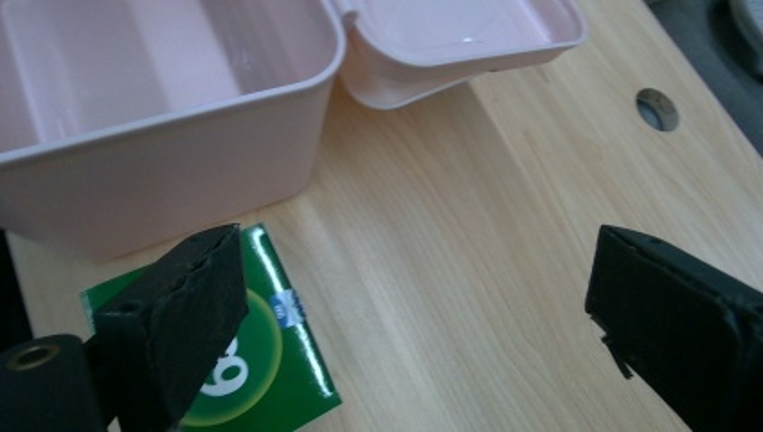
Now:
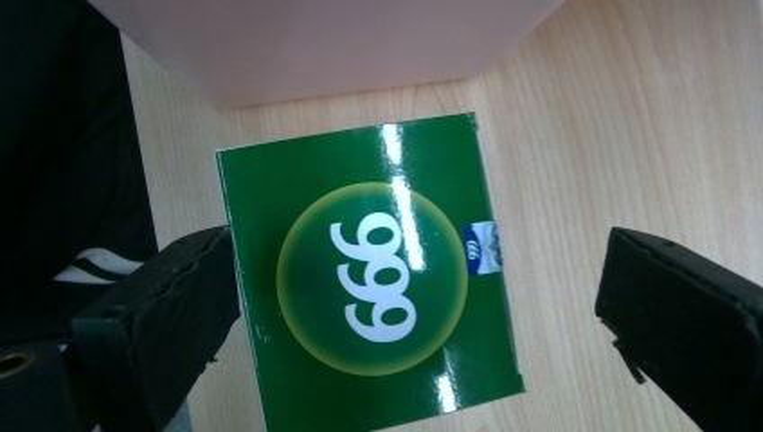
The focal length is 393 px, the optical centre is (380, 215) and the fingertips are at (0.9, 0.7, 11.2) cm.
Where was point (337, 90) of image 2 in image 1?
[193, 226]
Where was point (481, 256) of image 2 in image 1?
[287, 314]
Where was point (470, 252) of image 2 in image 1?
[278, 313]
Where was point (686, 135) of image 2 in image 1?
[465, 196]
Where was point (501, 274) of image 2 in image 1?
[305, 323]
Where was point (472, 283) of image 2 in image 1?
[284, 334]
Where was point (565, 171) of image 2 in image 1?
[386, 243]
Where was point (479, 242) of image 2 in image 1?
[283, 305]
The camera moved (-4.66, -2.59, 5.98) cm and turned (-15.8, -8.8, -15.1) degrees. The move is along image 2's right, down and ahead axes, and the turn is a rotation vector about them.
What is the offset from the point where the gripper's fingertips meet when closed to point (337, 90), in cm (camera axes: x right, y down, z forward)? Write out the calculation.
Match in image 1: (193, 226)
Lens distortion: small
Without the rotation = (193, 226) rotated by (15.8, 8.8, 15.1) degrees = (273, 78)
Shift in x = 273 − 337 = -64 px
Pixels from centre = 273 − 380 = -107 px
Depth = (focal length × move right − pixels from centre × move ahead) / shift = (393 × (-4.66) − (-107) × 5.98) / (-64) = (-1831.38 − (-639.86)) / (-64) = -1191.52 / (-64) = 18.6 cm
Right of the camera = (x − centre x) × depth / focal length = (337 − 380) × 18.6 / 393 = -2.0 cm
Down from the camera = (y − centre y) × depth / focal length = (90 − 215) × 18.6 / 393 = -5.9 cm
Offset = (right, down, depth) − fingertips = (-2.0, -5.9, 18.6) − (0.9, 0.7, 11.2) = (-2.9, -6.6, 7.4) cm
Between the fingers? no
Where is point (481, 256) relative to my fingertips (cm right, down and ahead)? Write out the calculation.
Match in image 1: (287, 314)
Lens distortion: small
Without the rotation = (287, 314) rotated by (15.8, 8.8, 15.1) degrees = (343, 185)
Shift in x = 343 − 481 = -138 px
Pixels from centre = 343 − 380 = -37 px
Depth = (focal length × move right − pixels from centre × move ahead) / shift = (393 × (-4.66) − (-37) × 5.98) / (-138) = (-1831.38 − (-221.26)) / (-138) = -1610.12 / (-138) = 11.7 cm
Right of the camera = (x − centre x) × depth / focal length = (481 − 380) × 11.7 / 393 = 3.0 cm
Down from the camera = (y − centre y) × depth / focal length = (256 − 215) × 11.7 / 393 = 1.2 cm
Offset = (right, down, depth) − fingertips = (3.0, 1.2, 11.7) − (0.9, 0.7, 11.2) = (2.1, 0.5, 0.5) cm
Between the fingers? maybe
